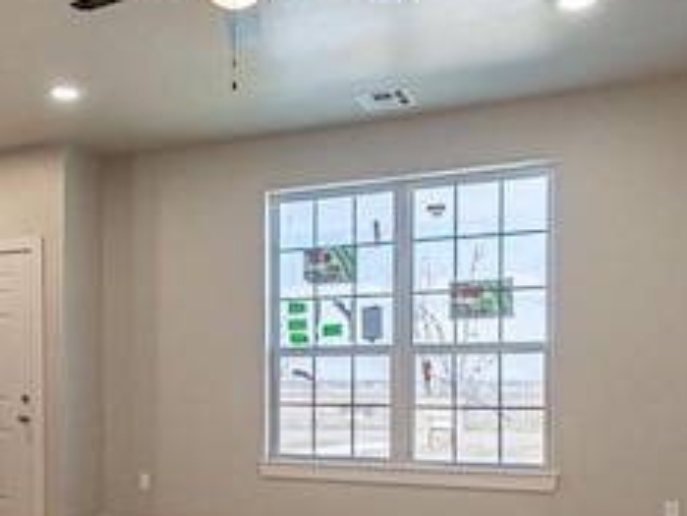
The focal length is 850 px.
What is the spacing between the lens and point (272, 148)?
19.7 ft

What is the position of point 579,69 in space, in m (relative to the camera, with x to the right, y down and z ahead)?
(1.22, -0.96, 5.02)

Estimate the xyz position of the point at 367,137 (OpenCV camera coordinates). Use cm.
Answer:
(12, -74, 579)

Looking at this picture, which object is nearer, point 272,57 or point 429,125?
point 272,57

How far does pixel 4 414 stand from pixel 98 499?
36.8 inches

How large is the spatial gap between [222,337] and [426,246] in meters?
1.52

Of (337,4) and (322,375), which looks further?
(322,375)

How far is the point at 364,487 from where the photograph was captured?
17.9 feet

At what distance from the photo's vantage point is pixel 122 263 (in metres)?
6.25

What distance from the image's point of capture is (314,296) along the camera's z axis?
19.3ft

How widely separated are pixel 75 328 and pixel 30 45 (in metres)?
2.24

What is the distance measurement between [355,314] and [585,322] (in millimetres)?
1434

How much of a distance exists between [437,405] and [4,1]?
3377 mm

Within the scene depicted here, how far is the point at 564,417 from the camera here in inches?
203

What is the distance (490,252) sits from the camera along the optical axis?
5.53 meters

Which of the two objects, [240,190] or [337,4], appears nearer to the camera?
[337,4]

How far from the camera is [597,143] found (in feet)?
17.5

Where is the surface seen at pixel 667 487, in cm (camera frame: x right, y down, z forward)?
(179, 131, 491)

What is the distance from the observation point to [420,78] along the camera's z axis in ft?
16.5

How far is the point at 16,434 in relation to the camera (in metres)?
5.76

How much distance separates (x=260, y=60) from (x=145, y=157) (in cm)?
200
